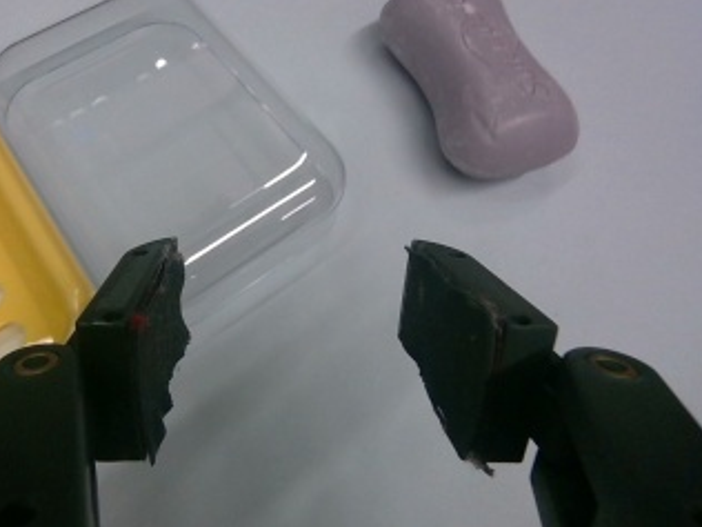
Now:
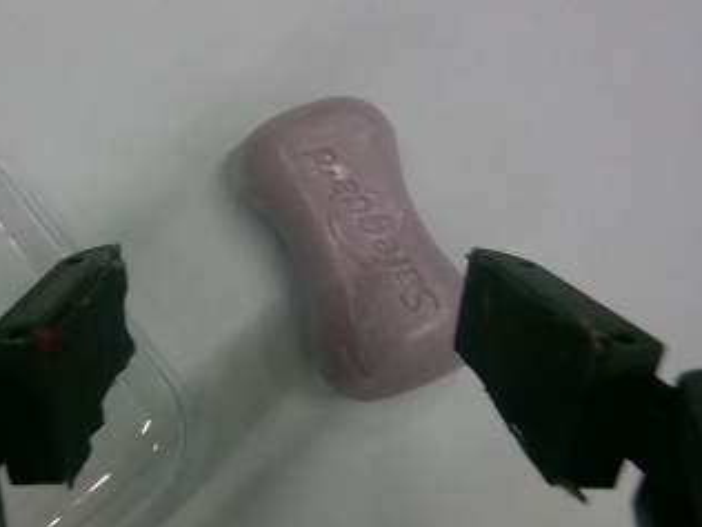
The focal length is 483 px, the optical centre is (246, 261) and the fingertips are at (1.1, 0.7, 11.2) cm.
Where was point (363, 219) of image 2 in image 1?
[488, 37]
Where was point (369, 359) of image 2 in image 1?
[498, 123]
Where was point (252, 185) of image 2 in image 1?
[395, 26]
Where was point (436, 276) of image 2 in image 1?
[544, 75]
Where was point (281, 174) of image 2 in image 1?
[422, 9]
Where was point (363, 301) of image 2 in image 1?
[492, 86]
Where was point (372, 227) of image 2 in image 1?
[495, 43]
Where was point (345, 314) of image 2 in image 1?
[478, 95]
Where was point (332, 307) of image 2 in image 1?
[465, 93]
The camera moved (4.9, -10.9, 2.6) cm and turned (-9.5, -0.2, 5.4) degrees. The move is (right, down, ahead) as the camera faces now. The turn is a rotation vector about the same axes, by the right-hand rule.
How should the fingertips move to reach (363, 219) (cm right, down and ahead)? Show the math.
Match in image 1: (488, 37)
Lens distortion: small
With the camera's turn undone = (488, 37) rotated by (9.5, 0.2, -5.4) degrees = (487, -95)
Disparity in y = -95 - 219 = -314 px
Pixels from centre = -95 - 261 = -356 px
Depth = (focal length * move down - pixels from centre * move ahead) / disparity = (483 * (-10.9) - (-356) * 2.6) / (-314) = (-5264.7 - (-925.6)) / (-314) = -4339.1 / (-314) = 13.8 cm
Right of the camera = (x - centre x) * depth / focal length = (363 - 246) * 13.8 / 483 = 3.3 cm
Down from the camera = (y - centre y) * depth / focal length = (219 - 261) * 13.8 / 483 = -1.2 cm
From the fingertips = (right, down, depth) - fingertips = (3.3, -1.2, 13.8) - (1.1, 0.7, 11.2) = (2.2, -1.9, 2.6) cm
Between the fingers? no
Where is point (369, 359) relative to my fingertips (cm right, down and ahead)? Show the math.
Match in image 1: (498, 123)
Lens distortion: small
With the camera's turn undone = (498, 123) rotated by (9.5, 0.2, -5.4) degrees = (499, 5)
Disparity in y = 5 - 359 = -354 px
Pixels from centre = 5 - 261 = -256 px
Depth = (focal length * move down - pixels from centre * move ahead) / disparity = (483 * (-10.9) - (-256) * 2.6) / (-354) = (-5264.7 - (-665.6)) / (-354) = -4599.1 / (-354) = 13.0 cm
Right of the camera = (x - centre x) * depth / focal length = (369 - 246) * 13.0 / 483 = 3.3 cm
Down from the camera = (y - centre y) * depth / focal length = (359 - 261) * 13.0 / 483 = 2.6 cm
From the fingertips = (right, down, depth) - fingertips = (3.3, 2.6, 13.0) - (1.1, 0.7, 11.2) = (2.2, 1.9, 1.8) cm
Between the fingers? no
